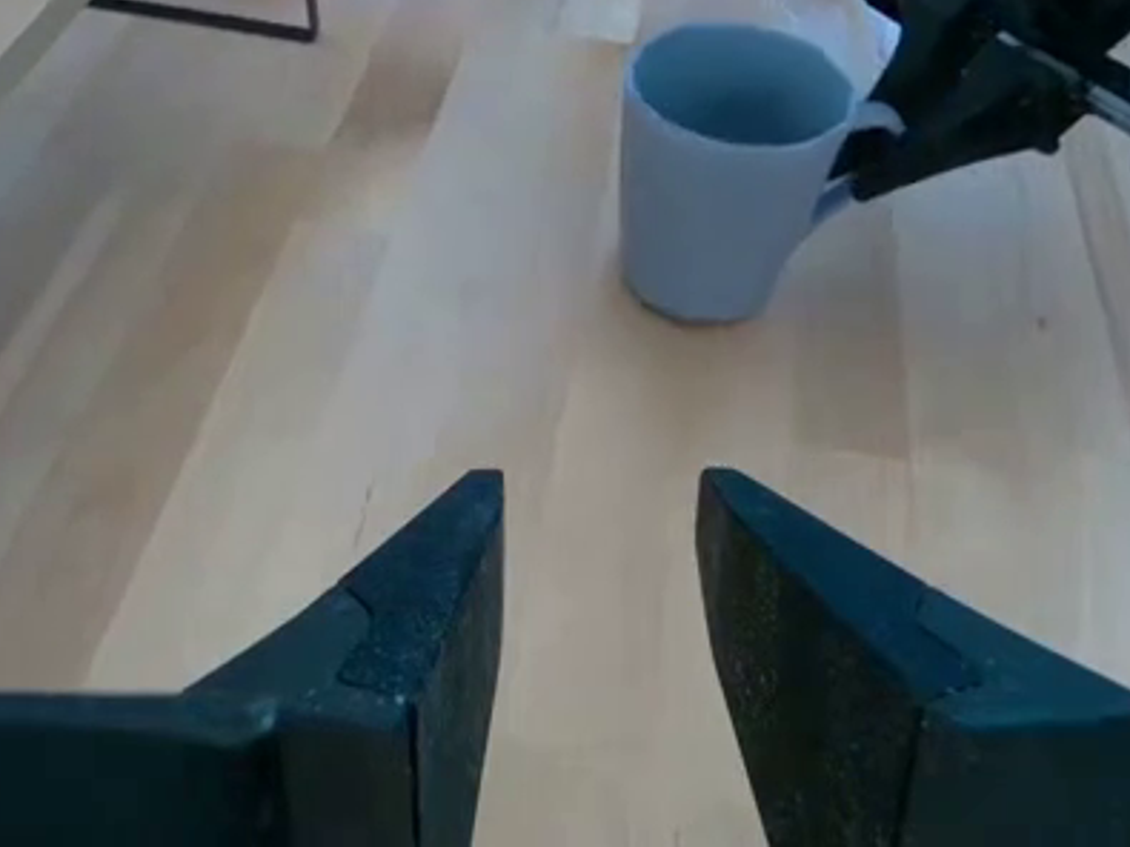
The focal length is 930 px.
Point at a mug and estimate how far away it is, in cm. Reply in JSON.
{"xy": [742, 115], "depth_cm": 40.0}
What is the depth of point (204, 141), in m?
0.470
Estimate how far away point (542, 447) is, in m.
0.374
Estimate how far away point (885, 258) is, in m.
0.442
